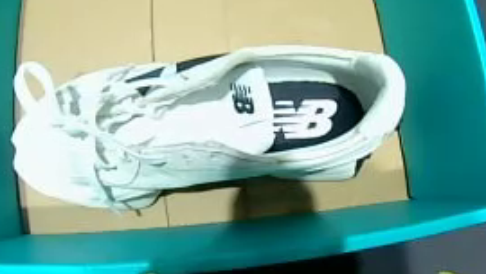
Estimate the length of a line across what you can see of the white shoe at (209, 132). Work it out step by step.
Actual span ≈ 7.5 cm
Edges: (205, 59), (213, 183)
Span in pixels = √((213 - 205)² + (183 - 59)²) = 124 px
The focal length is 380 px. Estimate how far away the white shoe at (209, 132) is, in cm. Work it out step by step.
Distance = focal length × actual span / span in pixels = 380 × 7.5 / 124 = 23.0 cm
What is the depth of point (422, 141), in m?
0.301
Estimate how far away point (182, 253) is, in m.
0.183
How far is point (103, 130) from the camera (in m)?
0.222
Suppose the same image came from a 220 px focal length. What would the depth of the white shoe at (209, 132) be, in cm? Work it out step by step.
Distance = focal length × actual span / span in pixels = 220 × 7.5 / 124 = 13.3 cm
